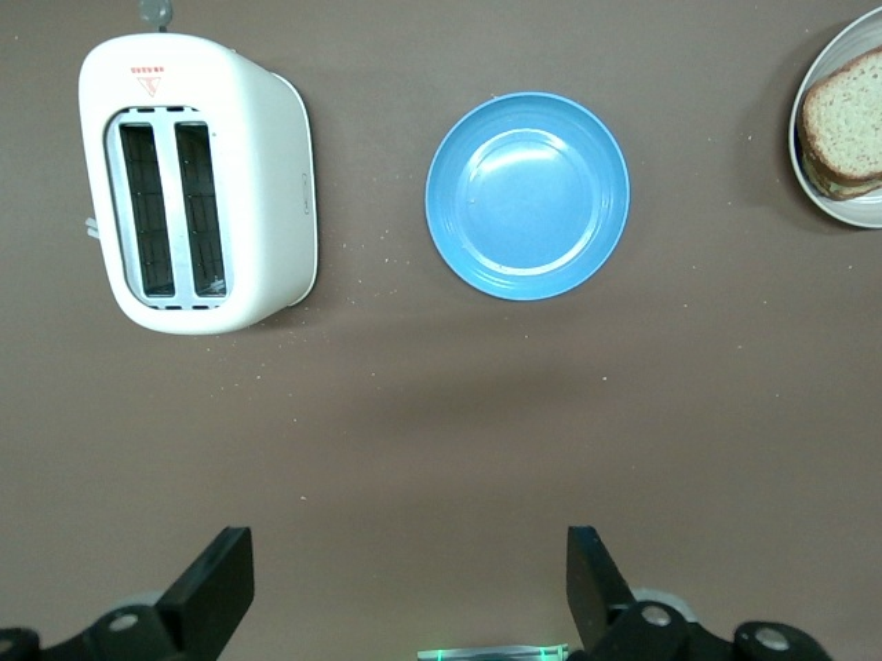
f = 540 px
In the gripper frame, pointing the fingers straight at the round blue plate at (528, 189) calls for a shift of 92 millimeters right and 176 millimeters up.
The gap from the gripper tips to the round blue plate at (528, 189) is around 436 millimeters.
